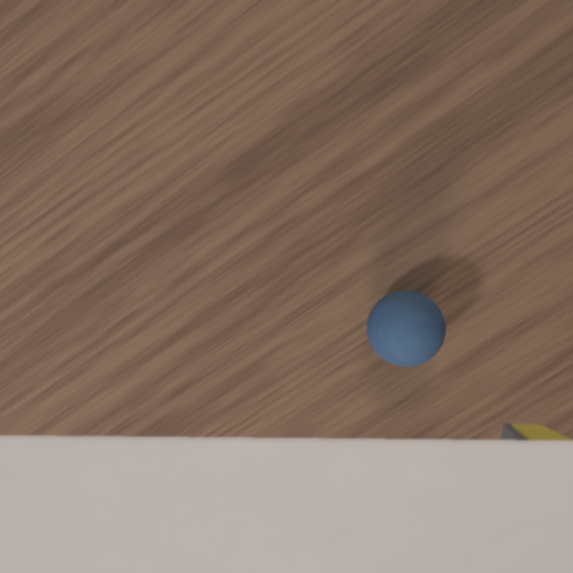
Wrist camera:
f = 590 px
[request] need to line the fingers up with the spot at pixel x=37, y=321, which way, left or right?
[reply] left
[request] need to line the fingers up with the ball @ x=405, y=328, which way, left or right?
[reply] right
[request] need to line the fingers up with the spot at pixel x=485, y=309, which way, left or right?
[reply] right
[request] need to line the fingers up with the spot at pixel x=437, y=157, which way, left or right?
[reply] right
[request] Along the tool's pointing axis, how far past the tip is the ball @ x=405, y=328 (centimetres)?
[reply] 16.0
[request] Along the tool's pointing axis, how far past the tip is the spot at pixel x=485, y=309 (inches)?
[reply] 7.8
